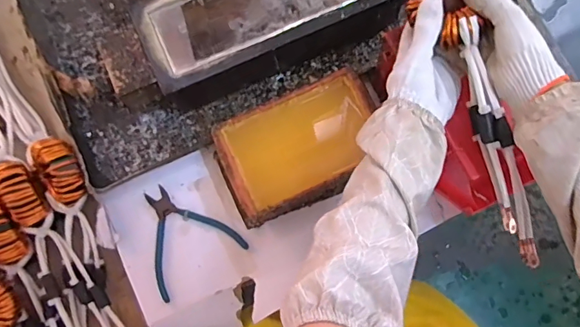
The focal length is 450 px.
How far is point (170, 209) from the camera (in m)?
0.596
